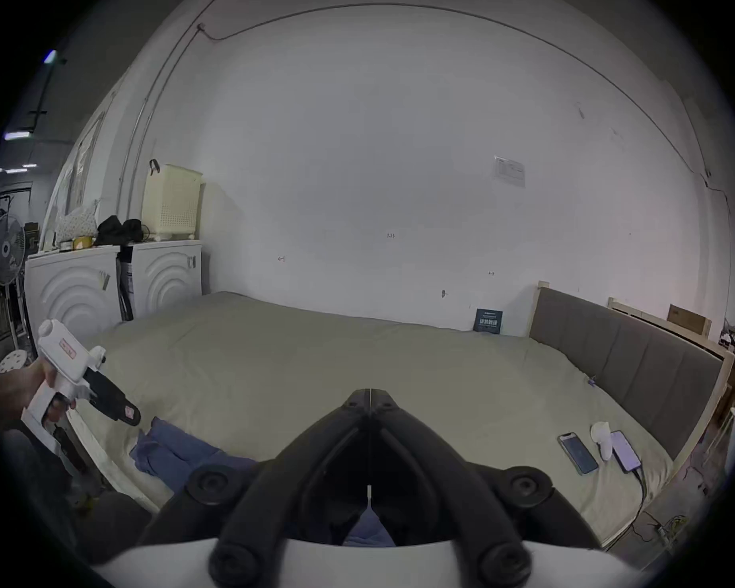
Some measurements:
Question: Quick check: how far is the spot at pixel [217, 306] from the spot at pixel [488, 368]? I need it in millimeters. Digits only.
Answer: 1305

Question: Which is further off, the spot at pixel [217, 306] or the spot at pixel [180, 372]?
Answer: spot at pixel [217, 306]

Question: Between the spot at pixel [488, 368] and the spot at pixel [395, 237], which is at greater depth?
Answer: spot at pixel [395, 237]

Question: Quick one: depth of the spot at pixel [461, 377]? I need it in millimeters. Digits only.
Answer: 672

Question: Kindly provide the distance between the spot at pixel [461, 377] and the spot at pixel [395, 237]. I need it in millimeters. Digits only.
Answer: 811

Question: If I'm looking through this camera, how far away is the spot at pixel [322, 453]? I need it in millimeters. Digits only.
Answer: 61

Question: how about the spot at pixel [269, 249], is it farther than 700 mm from the camera
(Y/N)
Answer: Y.

